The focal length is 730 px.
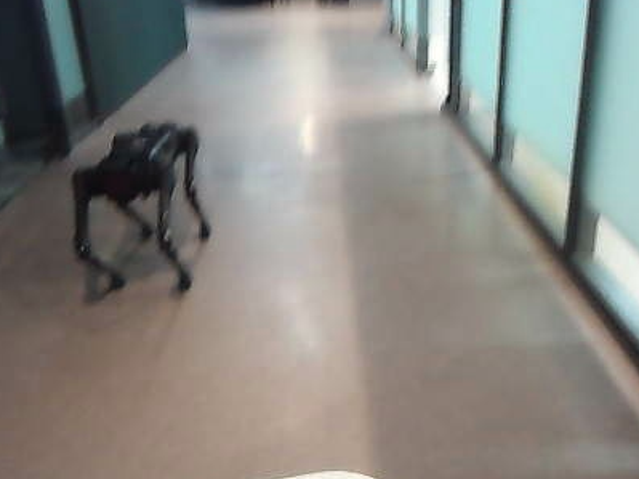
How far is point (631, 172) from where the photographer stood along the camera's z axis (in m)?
1.725

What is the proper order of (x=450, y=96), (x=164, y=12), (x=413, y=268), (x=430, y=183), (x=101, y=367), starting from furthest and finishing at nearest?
1. (x=164, y=12)
2. (x=450, y=96)
3. (x=430, y=183)
4. (x=413, y=268)
5. (x=101, y=367)

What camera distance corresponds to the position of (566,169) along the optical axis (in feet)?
7.003

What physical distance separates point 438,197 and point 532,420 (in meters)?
1.340

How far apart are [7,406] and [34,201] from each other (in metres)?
1.450

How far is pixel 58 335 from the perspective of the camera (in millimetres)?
1979

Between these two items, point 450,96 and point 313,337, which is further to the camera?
point 450,96

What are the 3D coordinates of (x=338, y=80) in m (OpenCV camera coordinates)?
(0.120, -0.992, 4.656)

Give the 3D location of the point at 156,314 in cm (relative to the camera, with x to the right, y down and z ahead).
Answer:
(-46.7, 21.5, 206.0)

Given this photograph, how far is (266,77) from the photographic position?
4.776m

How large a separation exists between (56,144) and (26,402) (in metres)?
1.943

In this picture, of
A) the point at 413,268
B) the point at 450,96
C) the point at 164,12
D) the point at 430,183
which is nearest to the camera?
the point at 413,268

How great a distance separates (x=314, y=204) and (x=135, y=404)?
1290 mm

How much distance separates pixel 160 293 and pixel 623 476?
4.442ft

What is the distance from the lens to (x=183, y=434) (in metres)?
1.559

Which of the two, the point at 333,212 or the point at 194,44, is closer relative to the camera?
the point at 333,212

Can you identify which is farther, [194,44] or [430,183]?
[194,44]

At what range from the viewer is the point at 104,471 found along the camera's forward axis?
1464 mm

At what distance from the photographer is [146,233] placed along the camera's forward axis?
256.5 centimetres

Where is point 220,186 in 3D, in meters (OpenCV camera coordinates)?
(-0.409, -0.217, 3.005)

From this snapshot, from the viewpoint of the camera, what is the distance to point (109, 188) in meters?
2.099

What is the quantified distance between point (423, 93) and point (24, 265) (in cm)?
258.6

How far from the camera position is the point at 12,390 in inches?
68.88
